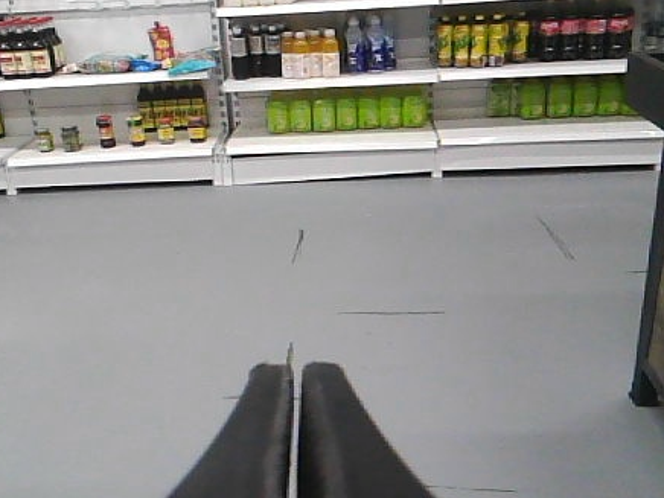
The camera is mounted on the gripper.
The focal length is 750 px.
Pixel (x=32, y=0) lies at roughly 327.2 centimetres from the camera.
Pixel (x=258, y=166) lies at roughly 315.8 centimetres from the camera.
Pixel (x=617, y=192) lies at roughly 290.4 centimetres from the camera.
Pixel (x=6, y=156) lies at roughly 322.1 centimetres from the camera.
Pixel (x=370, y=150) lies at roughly 310.8 centimetres from the camera.
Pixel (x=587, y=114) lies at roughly 328.7 centimetres from the camera.
